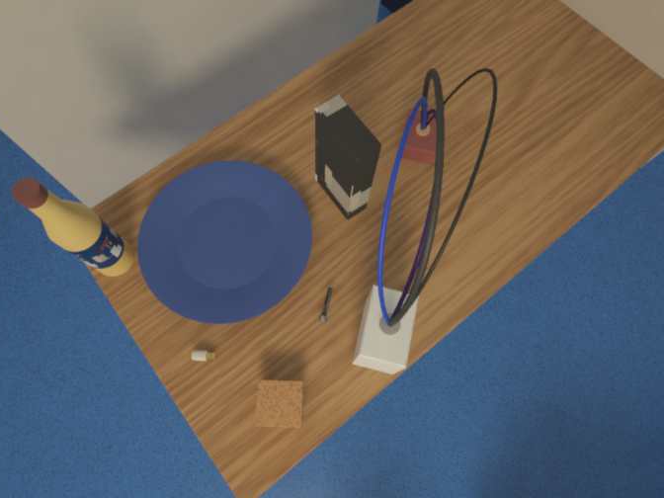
Looking through the camera, the bottle at (76, 228) is about 53.6 centimetres away.
The z-distance from the camera to the box at (344, 156) is 57.7 centimetres.
In camera coordinates, point (320, 317) has a depth of 65.5 centimetres.
Seen from the camera, the plate at (224, 242) lies at a depth of 69.7 centimetres.
In this photo, of point (233, 243) and point (67, 269), the one closer to the camera is point (233, 243).
